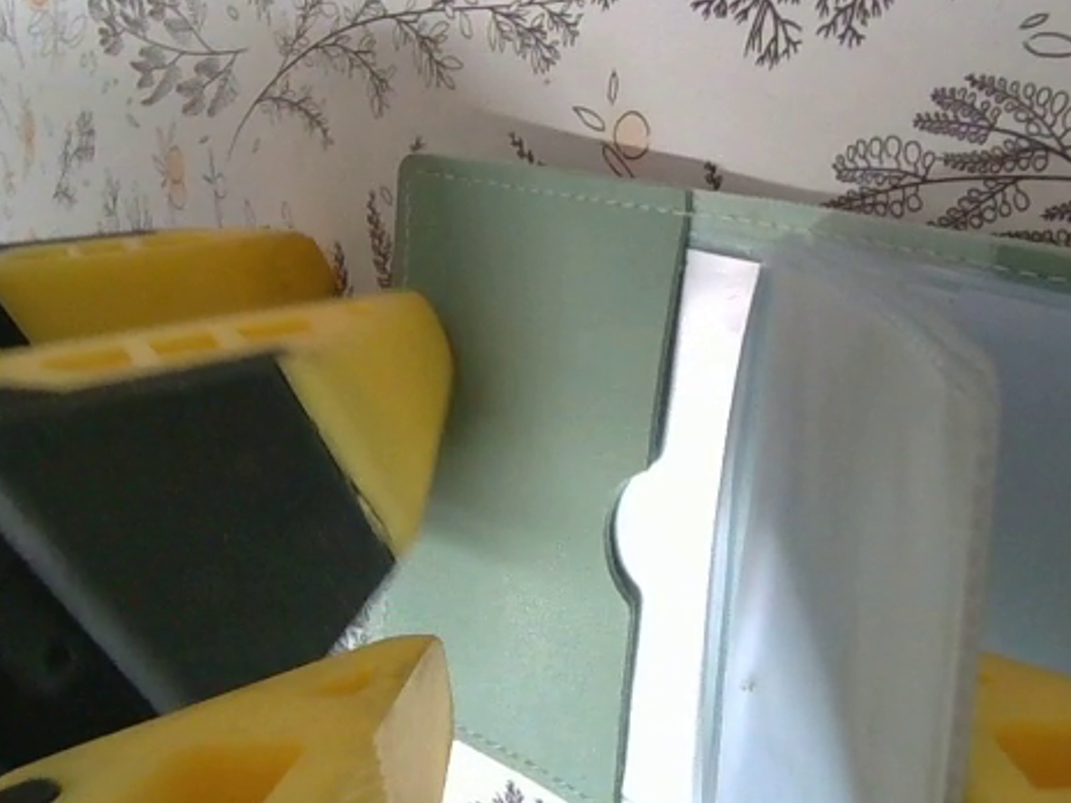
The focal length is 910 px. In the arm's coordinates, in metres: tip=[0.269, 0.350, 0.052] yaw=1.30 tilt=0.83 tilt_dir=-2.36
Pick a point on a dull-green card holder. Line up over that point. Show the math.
Dull-green card holder: at (550, 271)
Where the gripper would land: (758, 618)
Gap right in the picture ≈ -0.046 m
Gap up in the picture ≈ 0.041 m
Picture right, in the arm's axes = (cos(yaw), sin(yaw)) = (cos(1.30), sin(1.30)) = (0.267, 0.964)
Picture up, in the arm's axes = (-sin(yaw), cos(yaw)) = (-0.964, 0.267)
Move = gap right × picture right + gap up × picture up = -0.046 × (0.267, 0.964) + 0.041 × (-0.964, 0.267) = (-0.052, -0.033) m
Target = tip + move = (0.269, 0.350) + (-0.052, -0.033) = (0.217, 0.317) m
Distance to move = √((-0.052)² + (-0.033)²) = 0.062 m
Lined up before the move (within 0.02 m)? 0.062 ≥ 0.02, so no
